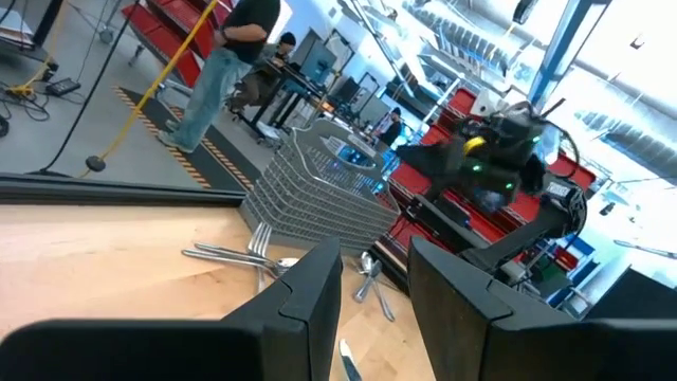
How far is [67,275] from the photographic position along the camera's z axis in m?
0.273

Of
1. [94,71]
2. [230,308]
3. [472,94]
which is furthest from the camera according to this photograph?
[94,71]

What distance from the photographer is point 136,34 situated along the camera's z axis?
3979 mm

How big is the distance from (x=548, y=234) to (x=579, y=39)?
270.7 centimetres

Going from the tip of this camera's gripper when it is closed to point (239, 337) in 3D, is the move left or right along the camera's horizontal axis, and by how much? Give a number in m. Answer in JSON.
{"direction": "left", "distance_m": 0.021}

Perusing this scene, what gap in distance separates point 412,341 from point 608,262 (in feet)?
17.678

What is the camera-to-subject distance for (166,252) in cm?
37.1

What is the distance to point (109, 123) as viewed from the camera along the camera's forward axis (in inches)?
99.68

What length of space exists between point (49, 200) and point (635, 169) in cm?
544.0

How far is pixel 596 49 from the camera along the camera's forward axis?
3.441m

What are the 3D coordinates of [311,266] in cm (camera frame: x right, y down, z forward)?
(-0.7, 1.7, 8.2)

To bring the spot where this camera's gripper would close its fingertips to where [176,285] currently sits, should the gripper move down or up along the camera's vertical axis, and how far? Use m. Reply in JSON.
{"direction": "down", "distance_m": 0.072}

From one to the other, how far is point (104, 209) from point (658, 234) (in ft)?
19.089

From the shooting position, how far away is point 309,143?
1.906 ft

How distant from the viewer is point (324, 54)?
479.3 cm

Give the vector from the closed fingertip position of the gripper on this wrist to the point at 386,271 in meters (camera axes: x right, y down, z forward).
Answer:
(0.093, 0.157, 0.671)

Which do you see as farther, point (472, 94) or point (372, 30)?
point (372, 30)

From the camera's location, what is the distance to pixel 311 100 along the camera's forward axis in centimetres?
488.7

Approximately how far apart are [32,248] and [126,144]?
2.554 m

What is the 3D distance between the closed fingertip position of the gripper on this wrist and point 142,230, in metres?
0.350

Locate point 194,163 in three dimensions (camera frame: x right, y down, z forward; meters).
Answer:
(-1.256, -0.261, 2.919)

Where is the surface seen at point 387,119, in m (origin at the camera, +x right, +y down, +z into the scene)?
(0.662, -1.072, 4.903)

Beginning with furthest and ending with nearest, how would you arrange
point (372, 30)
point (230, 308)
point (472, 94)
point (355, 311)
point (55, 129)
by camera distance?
point (372, 30) → point (472, 94) → point (55, 129) → point (355, 311) → point (230, 308)

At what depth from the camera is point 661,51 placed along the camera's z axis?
309.5cm

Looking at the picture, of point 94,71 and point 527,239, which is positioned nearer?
point 527,239

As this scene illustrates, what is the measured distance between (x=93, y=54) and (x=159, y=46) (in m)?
0.676

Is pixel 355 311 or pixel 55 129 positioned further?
pixel 55 129
